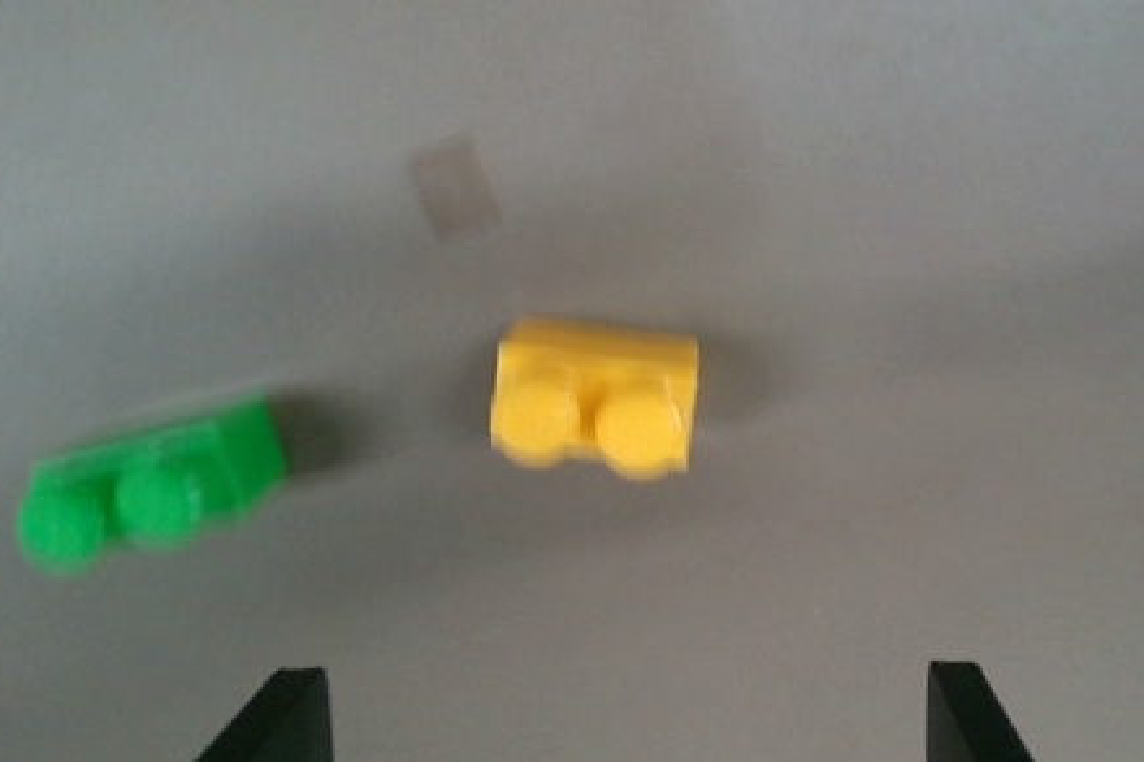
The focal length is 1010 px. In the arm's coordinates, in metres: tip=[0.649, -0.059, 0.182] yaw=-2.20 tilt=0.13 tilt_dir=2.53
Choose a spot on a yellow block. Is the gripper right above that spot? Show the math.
Yellow block: at (594, 394)
Spot straight below the gripper: (661, 406)
Offset right in the image: about -0.021 m
Offset up in the image: about 0.001 m
Image right, in the arm's axes = (cos(yaw), sin(yaw)) = (cos(-2.20), sin(-2.20)) = (-0.589, -0.808)
Image up, in the arm's axes = (-sin(yaw), cos(yaw)) = (0.808, -0.589)
Move = offset right * image right + offset up * image up = -0.021 * (-0.589, -0.808) + 0.001 * (0.808, -0.589) = (0.013, 0.016) m
Target = tip + move = (0.649, -0.059) + (0.013, 0.016) = (0.662, -0.043) m
Distance to move = sqrt(0.013^2 + 0.016^2) = 0.021 m
Lined up (within 0.02 m)? 0.021 >= 0.02, so no
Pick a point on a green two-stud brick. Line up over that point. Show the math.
Green two-stud brick: at (149, 487)
Spot straight below the gripper: (661, 406)
Offset right in the image: about -0.157 m
Offset up in the image: about -0.021 m
Image right, in the arm's axes = (cos(yaw), sin(yaw)) = (cos(-2.20), sin(-2.20)) = (-0.589, -0.808)
Image up, in the arm's axes = (-sin(yaw), cos(yaw)) = (0.808, -0.589)
Move = offset right * image right + offset up * image up = -0.157 * (-0.589, -0.808) + (-0.021) * (0.808, -0.589) = (0.076, 0.139) m
Target = tip + move = (0.649, -0.059) + (0.076, 0.139) = (0.725, 0.080) m
Distance to move = sqrt(0.076^2 + 0.139^2) = 0.158 m
Lined up to begin with (within 0.02 m)? 0.158 >= 0.02, so no
